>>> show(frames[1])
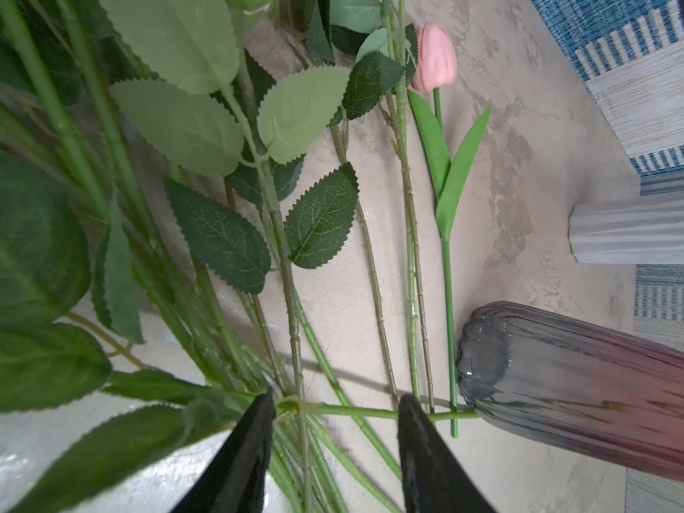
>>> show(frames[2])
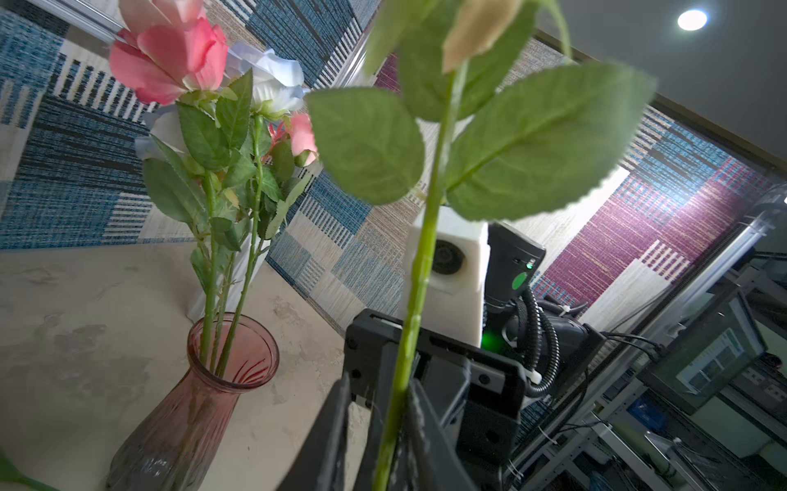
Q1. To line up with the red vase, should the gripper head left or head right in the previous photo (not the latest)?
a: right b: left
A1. a

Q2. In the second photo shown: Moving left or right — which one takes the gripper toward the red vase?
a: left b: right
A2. a

